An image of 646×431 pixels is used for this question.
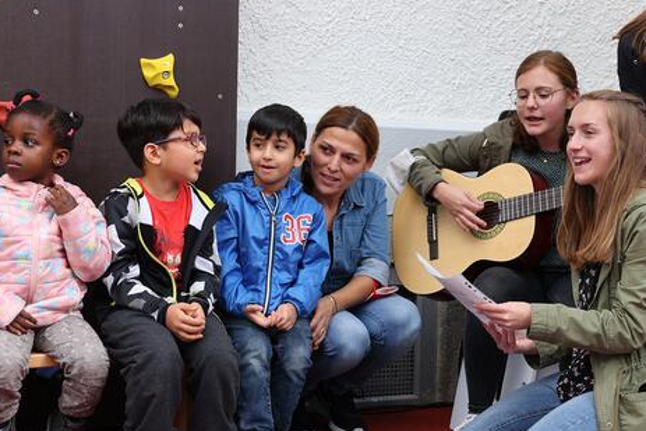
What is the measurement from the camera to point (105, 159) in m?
3.13

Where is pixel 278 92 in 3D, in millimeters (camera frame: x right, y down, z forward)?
(-142, -390, 3621)

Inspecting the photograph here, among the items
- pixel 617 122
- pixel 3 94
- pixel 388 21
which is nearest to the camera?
pixel 617 122

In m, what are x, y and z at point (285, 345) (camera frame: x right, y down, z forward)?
(-0.10, 0.34, 2.94)

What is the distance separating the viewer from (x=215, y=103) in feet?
10.7

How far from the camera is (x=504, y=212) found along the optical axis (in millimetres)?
3227

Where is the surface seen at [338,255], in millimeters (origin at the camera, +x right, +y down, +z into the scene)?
(44, 115, 3241)

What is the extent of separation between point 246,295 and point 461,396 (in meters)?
0.79

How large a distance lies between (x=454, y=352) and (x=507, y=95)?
37.2 inches

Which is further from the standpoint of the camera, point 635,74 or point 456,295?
point 635,74

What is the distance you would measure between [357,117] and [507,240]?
546mm

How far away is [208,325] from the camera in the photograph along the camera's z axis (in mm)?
2849

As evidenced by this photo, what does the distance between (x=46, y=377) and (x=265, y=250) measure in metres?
0.67

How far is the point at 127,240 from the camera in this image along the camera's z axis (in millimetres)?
2857

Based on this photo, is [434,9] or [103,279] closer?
[103,279]

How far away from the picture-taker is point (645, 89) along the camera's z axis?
3.17 meters

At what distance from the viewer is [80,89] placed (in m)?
3.09

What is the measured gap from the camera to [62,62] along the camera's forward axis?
10.0ft

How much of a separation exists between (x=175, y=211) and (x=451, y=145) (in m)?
0.96

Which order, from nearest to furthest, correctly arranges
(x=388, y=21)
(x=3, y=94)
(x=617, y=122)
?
(x=617, y=122) < (x=3, y=94) < (x=388, y=21)

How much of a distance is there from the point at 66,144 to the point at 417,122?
1.38m

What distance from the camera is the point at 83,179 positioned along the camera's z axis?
3.10 m
